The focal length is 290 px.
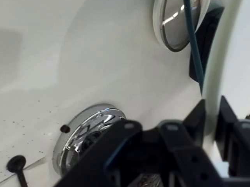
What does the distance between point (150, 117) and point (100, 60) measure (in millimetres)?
204

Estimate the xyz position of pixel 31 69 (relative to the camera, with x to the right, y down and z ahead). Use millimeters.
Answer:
(-98, -26, 315)

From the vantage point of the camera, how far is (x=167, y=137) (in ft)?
0.381

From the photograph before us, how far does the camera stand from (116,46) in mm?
390

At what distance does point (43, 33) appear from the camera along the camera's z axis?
12.00 inches

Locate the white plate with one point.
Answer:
[242,69]

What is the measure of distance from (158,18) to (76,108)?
167mm

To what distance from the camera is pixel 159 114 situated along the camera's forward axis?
0.568 metres

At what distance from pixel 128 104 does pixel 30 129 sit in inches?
6.67

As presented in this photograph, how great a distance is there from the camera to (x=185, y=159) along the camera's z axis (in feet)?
0.317

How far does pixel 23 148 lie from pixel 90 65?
0.420ft

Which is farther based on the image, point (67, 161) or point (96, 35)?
point (67, 161)

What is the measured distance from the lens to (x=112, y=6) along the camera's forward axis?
1.152ft

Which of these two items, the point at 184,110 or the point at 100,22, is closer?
the point at 100,22

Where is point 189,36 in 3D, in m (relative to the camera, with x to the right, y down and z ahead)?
(0.082, -0.072, 0.355)

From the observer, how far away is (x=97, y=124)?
41.6cm

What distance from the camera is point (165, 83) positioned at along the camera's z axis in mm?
532

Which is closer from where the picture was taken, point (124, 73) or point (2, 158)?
point (2, 158)
